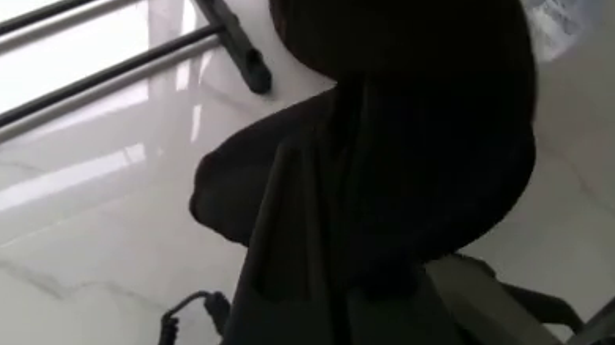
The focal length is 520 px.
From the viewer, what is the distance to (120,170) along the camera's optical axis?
775 mm

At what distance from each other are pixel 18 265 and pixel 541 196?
909 millimetres

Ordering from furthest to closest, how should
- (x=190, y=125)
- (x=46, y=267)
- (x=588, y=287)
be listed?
(x=588, y=287), (x=190, y=125), (x=46, y=267)

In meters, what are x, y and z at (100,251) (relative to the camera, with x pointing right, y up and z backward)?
(-0.304, -0.115, -0.732)

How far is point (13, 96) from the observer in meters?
0.756

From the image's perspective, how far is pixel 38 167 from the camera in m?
0.738

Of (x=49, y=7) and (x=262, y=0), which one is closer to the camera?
(x=49, y=7)

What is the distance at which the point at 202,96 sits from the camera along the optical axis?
854 mm

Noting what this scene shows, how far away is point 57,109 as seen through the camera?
770mm

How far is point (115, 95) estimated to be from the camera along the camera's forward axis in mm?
806

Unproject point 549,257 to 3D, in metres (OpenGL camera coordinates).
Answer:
(0.436, -0.154, -0.972)

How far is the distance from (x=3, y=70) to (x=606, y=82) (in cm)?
119.1

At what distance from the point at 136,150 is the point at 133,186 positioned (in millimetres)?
59

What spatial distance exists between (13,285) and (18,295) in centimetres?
1.5

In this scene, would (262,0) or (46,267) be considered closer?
(46,267)

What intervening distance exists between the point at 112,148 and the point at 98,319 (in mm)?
254

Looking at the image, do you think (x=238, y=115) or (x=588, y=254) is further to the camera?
(x=588, y=254)

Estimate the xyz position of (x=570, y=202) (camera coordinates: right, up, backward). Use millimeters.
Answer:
(501, -57, -1028)

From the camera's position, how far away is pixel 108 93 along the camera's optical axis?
803 mm

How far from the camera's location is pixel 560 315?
658 millimetres

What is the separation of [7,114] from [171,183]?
0.261 meters

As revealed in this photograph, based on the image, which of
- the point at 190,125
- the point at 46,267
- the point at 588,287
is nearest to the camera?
the point at 46,267

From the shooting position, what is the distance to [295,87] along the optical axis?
3.010 ft
